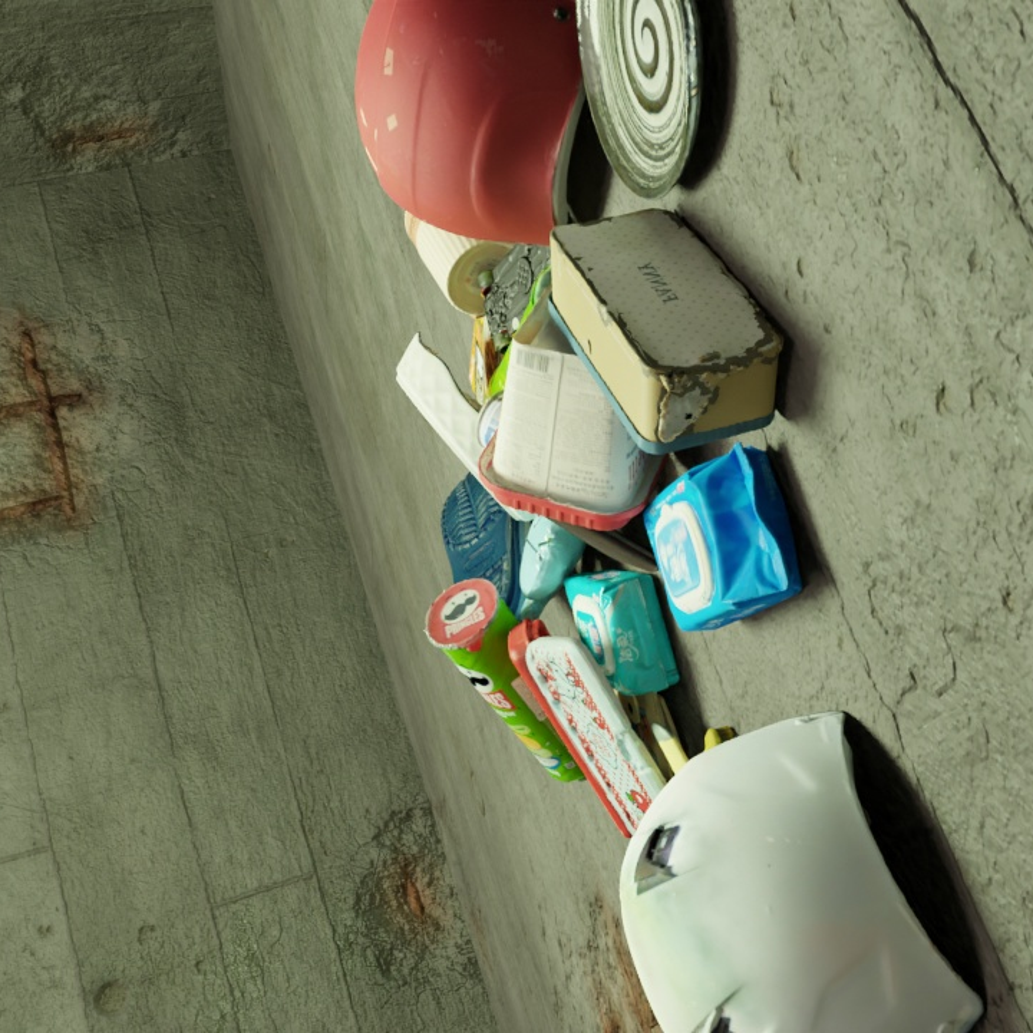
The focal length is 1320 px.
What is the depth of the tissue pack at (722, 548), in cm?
80.6
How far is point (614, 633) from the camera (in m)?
1.04
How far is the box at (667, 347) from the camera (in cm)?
76.7
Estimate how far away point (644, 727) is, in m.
1.09
